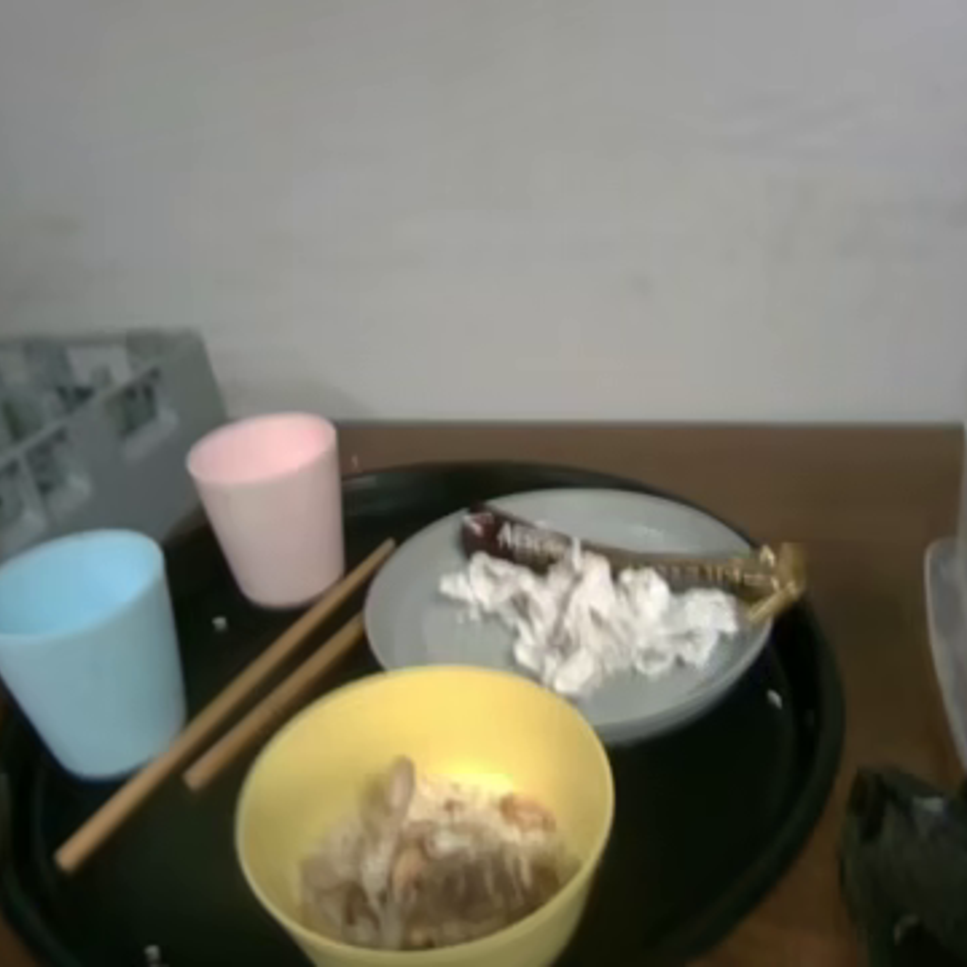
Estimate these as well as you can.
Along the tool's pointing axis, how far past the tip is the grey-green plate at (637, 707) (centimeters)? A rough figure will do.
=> 22
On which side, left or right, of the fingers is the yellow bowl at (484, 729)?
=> right
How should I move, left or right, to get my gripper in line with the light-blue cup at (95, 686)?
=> left
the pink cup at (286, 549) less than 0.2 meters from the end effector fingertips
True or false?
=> false
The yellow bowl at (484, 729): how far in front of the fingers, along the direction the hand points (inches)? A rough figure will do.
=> 7
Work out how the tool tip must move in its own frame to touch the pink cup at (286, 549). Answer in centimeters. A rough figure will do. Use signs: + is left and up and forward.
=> 7, -14, 32
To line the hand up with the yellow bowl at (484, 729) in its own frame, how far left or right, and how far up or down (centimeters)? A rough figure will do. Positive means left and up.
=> -2, -15
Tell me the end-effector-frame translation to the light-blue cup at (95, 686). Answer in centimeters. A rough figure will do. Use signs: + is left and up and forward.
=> 13, -14, 20
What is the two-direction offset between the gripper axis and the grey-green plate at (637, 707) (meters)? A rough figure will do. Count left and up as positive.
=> -0.09, -0.16
